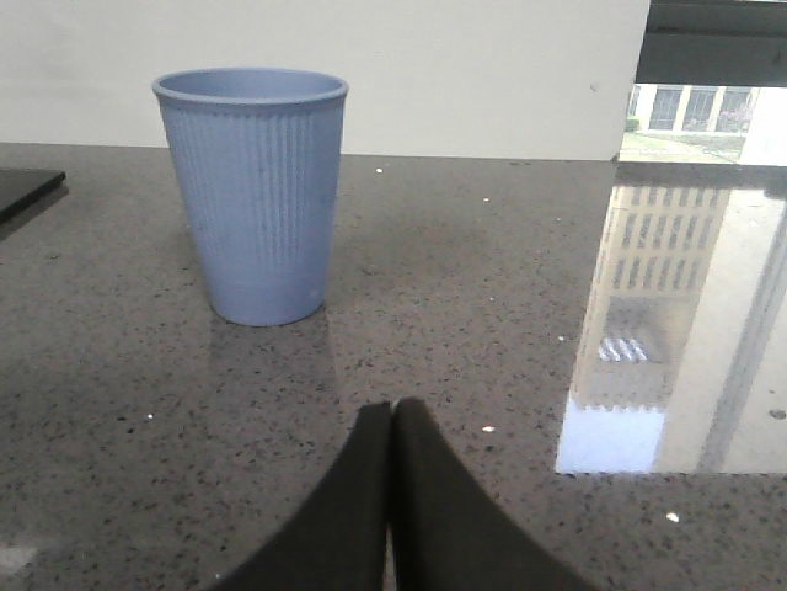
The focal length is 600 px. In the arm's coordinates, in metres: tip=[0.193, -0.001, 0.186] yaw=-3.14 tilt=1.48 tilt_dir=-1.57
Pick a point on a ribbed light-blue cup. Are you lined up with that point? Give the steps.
Ribbed light-blue cup: pixel (252, 132)
Spot straight below the gripper: below the picture
Gap right in the picture ≈ -0.055 m
Gap up in the picture ≈ 0.145 m
Picture right, in the arm's axes = (cos(yaw), sin(yaw)) = (cos(-3.14), sin(-3.14)) = (-1.000, -0.002)
Picture up, in the arm's axes = (-sin(yaw), cos(yaw)) = (0.002, -1.000)
Move = gap right × picture right + gap up × picture up = -0.055 × (-1.000, -0.002) + 0.145 × (0.002, -1.000) = (0.055, -0.145) m
Goal = tip + move = (0.193, -0.001) + (0.055, -0.145) = (0.248, -0.146) m
Distance to move = √(0.055² + (-0.145)²) = 0.155 m
Lined up (within 0.02 m)? 0.155 ≥ 0.02, so no
